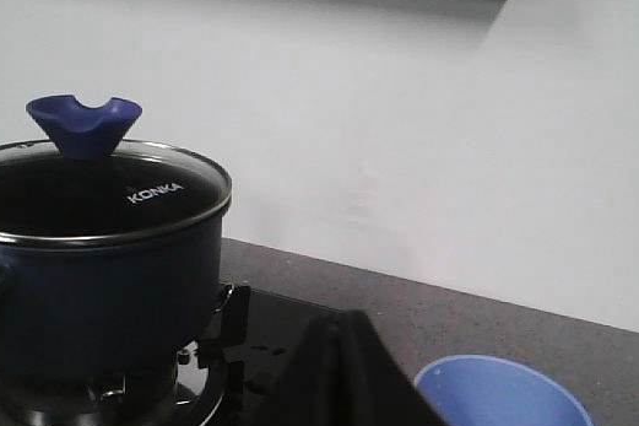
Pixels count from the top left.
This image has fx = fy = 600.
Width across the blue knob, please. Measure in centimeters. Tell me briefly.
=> Looks like 3.2 centimetres.
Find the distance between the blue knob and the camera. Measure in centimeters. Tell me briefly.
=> Depth: 34.3 centimetres.
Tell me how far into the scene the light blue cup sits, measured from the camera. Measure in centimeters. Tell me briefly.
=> Depth: 31.6 centimetres.
